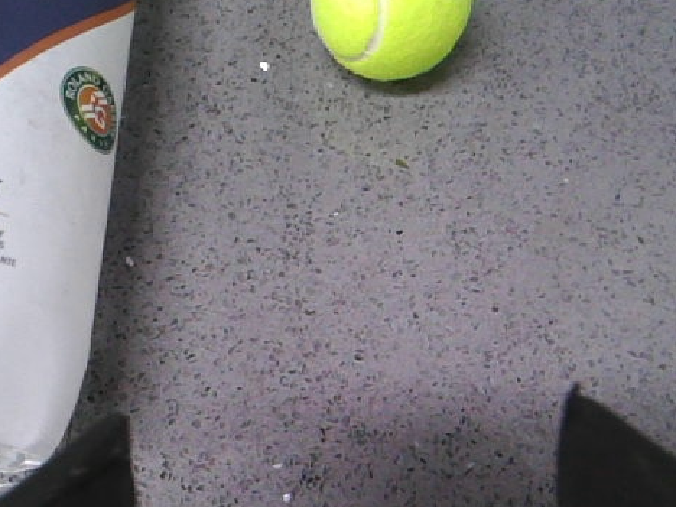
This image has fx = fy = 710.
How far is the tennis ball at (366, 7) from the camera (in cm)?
28.6
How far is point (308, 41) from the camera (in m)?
0.331
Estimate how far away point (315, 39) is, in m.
0.331
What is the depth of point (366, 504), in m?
0.237
